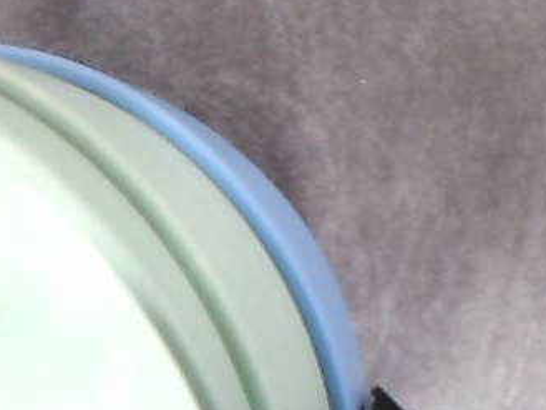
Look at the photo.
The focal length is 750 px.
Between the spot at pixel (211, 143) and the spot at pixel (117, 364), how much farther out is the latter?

I'd say 2.8 centimetres.

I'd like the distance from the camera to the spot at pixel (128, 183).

Around 9.8 centimetres.

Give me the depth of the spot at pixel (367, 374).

17.8 centimetres from the camera.

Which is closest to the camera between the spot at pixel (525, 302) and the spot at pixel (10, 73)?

The spot at pixel (10, 73) is closer.

